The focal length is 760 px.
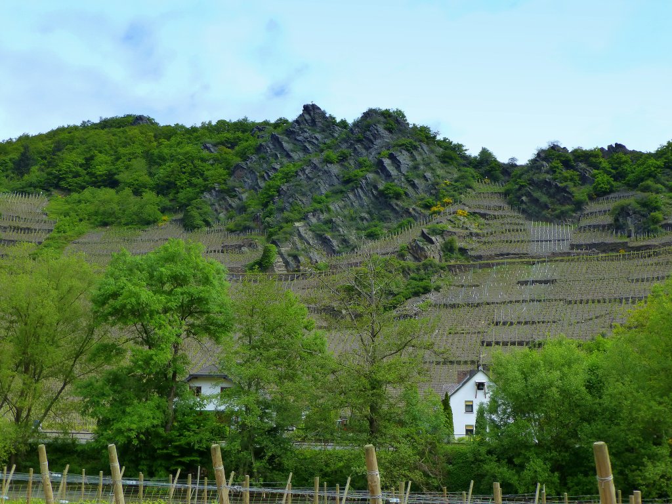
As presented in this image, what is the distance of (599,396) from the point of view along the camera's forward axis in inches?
1399

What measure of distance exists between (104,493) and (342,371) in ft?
37.2

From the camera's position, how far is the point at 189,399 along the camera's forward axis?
37625 millimetres

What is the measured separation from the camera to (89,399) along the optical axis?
36.3 metres

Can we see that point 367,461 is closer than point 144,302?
Yes

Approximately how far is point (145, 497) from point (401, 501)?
1460 cm

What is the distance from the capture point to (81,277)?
133 ft

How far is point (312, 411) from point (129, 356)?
1168 cm

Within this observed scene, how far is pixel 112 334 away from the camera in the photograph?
52438mm

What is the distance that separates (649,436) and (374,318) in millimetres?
12812

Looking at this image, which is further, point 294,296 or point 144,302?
point 294,296

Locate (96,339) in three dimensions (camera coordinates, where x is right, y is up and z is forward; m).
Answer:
(-12.71, -4.64, 40.16)

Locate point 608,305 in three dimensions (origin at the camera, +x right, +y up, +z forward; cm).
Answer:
(2585, -507, 7181)

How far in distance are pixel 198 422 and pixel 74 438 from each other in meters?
6.93

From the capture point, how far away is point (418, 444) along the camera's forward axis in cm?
3275

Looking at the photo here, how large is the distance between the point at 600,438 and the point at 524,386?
3.95 metres

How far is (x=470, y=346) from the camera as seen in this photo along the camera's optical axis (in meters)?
65.5

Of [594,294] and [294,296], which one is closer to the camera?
[294,296]

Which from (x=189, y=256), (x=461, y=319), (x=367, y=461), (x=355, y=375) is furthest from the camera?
(x=461, y=319)

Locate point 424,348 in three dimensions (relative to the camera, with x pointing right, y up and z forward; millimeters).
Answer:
(3907, -4285, 33531)

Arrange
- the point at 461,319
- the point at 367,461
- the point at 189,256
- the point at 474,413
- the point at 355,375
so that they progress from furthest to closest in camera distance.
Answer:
the point at 461,319
the point at 474,413
the point at 189,256
the point at 355,375
the point at 367,461

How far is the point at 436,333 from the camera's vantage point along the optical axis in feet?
231

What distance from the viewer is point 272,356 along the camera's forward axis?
35656 millimetres
